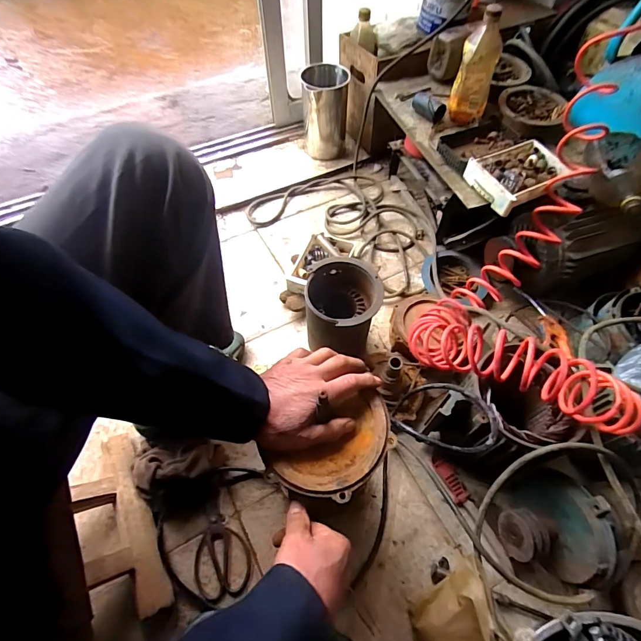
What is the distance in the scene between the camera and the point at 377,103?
3.559 ft

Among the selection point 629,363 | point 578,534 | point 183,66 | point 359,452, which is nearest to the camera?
point 359,452

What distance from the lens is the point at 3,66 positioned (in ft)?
4.617

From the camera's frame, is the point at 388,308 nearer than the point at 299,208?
Yes

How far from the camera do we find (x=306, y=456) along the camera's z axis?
16.51 inches

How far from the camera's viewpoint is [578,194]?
31.50 inches

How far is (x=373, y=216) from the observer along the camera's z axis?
3.586ft

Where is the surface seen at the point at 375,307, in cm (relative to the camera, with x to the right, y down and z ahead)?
(10.0, -2.3, 68.0)

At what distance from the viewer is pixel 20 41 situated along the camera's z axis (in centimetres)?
150.3

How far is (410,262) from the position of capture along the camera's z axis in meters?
1.020

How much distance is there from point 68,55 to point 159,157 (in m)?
1.557

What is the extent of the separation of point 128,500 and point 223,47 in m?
1.634

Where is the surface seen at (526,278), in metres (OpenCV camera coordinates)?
(0.469, -0.095, 0.846)

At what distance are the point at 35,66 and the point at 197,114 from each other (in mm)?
647

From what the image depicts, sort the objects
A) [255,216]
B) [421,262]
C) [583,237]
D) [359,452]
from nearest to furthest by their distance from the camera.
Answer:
1. [359,452]
2. [583,237]
3. [421,262]
4. [255,216]

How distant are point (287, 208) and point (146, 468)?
80.5cm

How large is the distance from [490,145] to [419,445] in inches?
27.57

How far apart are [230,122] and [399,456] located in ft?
4.012

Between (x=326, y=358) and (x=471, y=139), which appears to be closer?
(x=326, y=358)

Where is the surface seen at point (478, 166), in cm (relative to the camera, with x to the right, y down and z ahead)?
(32.8, -31.9, 78.1)

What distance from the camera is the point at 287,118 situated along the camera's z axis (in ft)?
4.494

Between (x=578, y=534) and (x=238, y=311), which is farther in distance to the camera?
(x=238, y=311)

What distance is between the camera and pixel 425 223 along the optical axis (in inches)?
42.61
